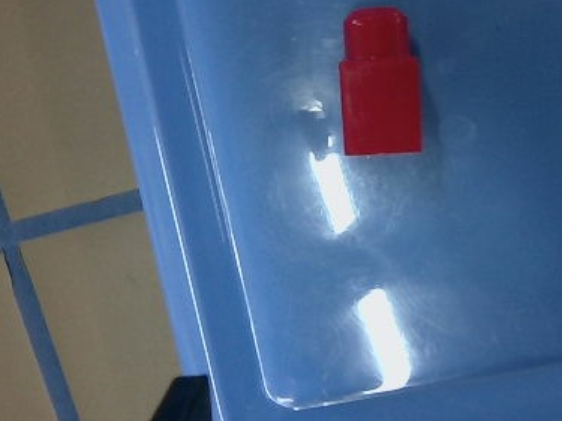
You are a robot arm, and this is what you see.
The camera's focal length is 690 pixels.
end effector tip to the blue tray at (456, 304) distance:
15.6 centimeters
the red block sideways distance from gripper:
left 0.8 centimeters
the red block depth along approach from the jaw tips:
11.8 centimeters
